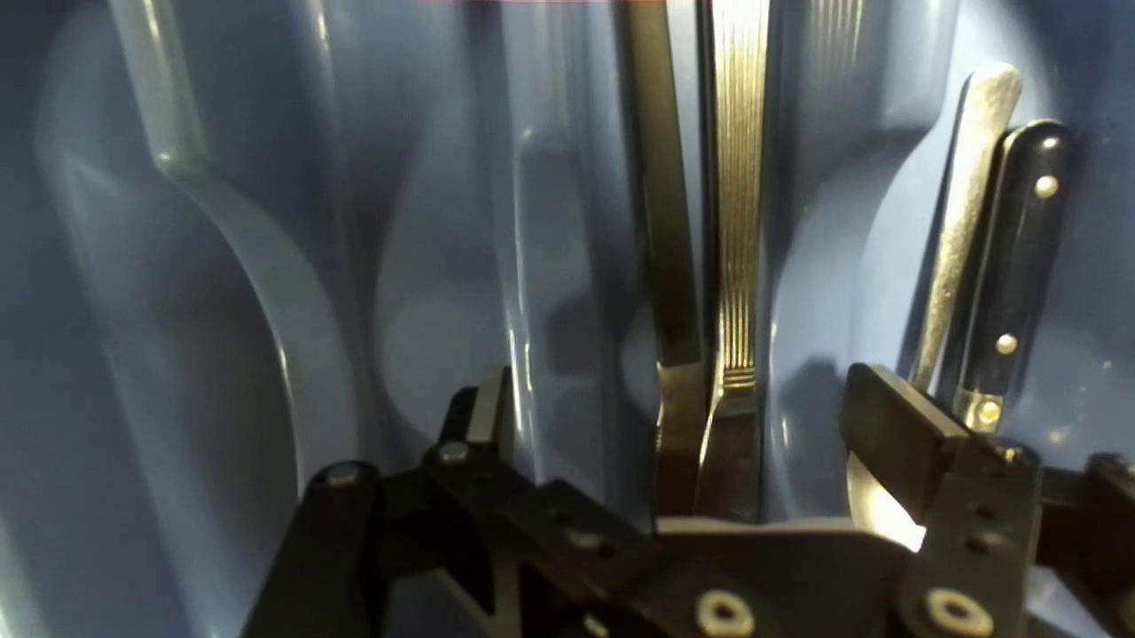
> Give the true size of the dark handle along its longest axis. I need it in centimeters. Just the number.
7.1
